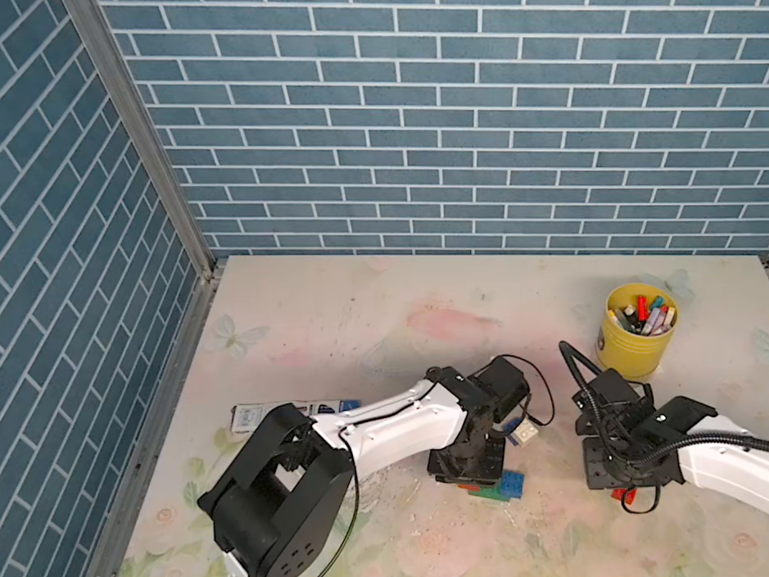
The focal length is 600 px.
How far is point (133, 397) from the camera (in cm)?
101.8
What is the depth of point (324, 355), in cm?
109.0
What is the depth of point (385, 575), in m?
0.85
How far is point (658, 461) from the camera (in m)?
0.62
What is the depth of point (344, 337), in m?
1.12
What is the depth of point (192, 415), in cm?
100.3
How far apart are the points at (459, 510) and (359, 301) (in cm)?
46.2
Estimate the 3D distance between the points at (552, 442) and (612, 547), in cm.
18.2
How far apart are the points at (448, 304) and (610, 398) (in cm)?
53.4
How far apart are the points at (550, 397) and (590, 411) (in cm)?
12.8
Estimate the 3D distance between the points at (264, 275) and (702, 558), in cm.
93.2
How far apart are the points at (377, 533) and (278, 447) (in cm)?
43.7
